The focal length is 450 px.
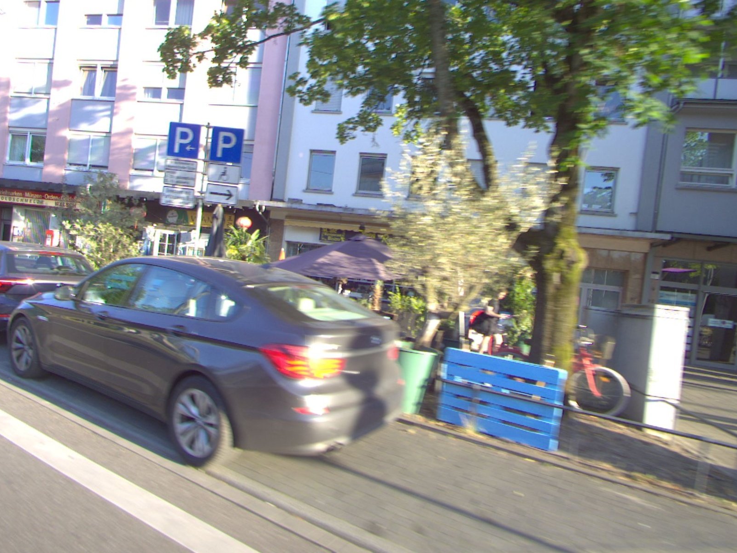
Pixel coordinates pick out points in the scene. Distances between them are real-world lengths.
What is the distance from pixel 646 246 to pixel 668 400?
11.0m

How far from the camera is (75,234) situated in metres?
8.40

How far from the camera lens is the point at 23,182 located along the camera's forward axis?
19.4 metres

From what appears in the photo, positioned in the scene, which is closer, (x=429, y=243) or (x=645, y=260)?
(x=429, y=243)

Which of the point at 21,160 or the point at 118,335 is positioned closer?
the point at 118,335

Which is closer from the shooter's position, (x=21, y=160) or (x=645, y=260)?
(x=645, y=260)

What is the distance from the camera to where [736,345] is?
48.5ft

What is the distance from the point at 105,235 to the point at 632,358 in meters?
9.21

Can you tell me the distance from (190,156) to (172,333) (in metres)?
5.05

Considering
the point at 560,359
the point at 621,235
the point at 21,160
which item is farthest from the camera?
the point at 21,160

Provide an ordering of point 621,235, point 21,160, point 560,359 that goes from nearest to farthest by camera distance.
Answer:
point 560,359, point 621,235, point 21,160

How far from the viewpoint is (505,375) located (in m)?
4.87

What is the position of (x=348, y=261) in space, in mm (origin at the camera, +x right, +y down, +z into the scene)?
(-317, -214, 7002)

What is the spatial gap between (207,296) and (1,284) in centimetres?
462

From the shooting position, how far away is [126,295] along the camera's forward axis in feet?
13.6

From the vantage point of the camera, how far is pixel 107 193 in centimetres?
887

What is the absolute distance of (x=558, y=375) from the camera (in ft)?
15.3

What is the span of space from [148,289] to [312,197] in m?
13.5

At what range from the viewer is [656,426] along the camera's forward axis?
581 centimetres

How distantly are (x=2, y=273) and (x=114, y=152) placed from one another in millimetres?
14646

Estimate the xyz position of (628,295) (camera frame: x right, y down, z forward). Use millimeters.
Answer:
(8551, 603, 15456)

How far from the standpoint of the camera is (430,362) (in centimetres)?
518

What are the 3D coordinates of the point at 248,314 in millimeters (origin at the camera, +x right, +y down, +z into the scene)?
(-918, 282, 3412)
